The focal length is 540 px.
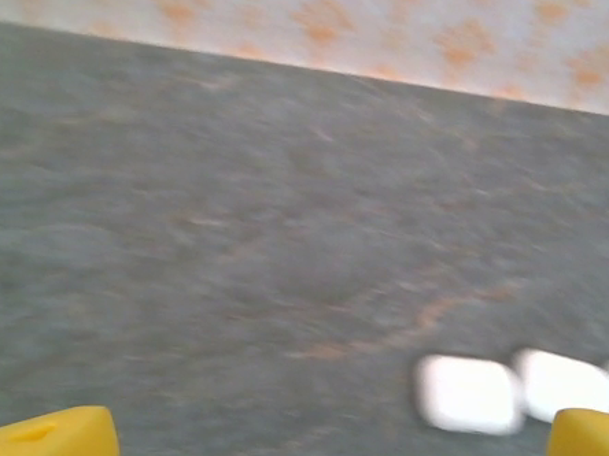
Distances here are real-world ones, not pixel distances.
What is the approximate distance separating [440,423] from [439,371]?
0.097 ft

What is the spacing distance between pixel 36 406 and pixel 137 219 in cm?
14.1

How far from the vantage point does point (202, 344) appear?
331 mm

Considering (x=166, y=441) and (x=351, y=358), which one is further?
(x=351, y=358)

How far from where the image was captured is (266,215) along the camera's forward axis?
0.405 m

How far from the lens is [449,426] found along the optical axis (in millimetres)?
303

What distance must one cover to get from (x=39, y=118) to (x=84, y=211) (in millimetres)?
112

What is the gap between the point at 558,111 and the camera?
550 mm

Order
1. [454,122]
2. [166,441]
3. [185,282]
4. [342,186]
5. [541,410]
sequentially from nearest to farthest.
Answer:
[166,441] → [541,410] → [185,282] → [342,186] → [454,122]

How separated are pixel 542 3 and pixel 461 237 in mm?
261

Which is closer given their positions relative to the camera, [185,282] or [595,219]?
[185,282]

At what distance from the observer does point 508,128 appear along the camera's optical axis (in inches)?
20.46

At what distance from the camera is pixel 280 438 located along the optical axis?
0.982ft

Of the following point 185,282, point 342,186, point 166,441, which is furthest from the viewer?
point 342,186

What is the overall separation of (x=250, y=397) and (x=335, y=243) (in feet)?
0.436

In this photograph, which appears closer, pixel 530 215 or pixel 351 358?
pixel 351 358

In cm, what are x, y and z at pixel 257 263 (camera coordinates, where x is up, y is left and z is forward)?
(-2.5, 3.2, 37.5)

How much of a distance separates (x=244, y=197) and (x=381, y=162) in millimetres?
126

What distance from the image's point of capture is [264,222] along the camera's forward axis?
401 mm

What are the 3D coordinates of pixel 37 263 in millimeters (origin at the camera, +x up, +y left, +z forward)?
(-23, 172, 354)

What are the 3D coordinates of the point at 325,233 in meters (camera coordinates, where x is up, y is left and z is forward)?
(-0.004, -0.016, 0.401)

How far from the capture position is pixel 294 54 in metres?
0.553

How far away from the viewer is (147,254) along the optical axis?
0.369 metres
